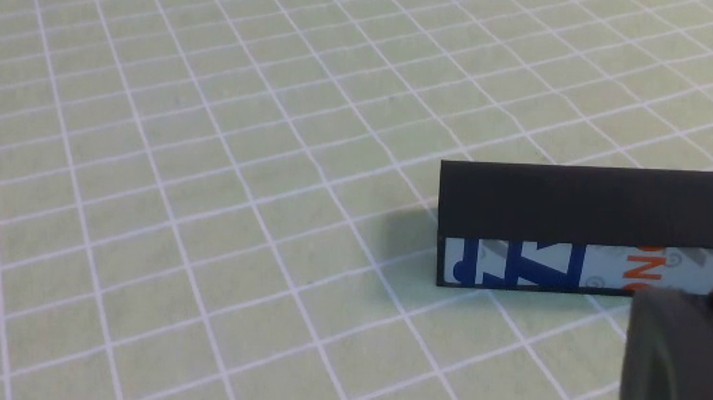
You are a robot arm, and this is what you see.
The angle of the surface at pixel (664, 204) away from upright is 89 deg.
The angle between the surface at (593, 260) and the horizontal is 86 deg.
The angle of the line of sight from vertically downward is 50 deg.
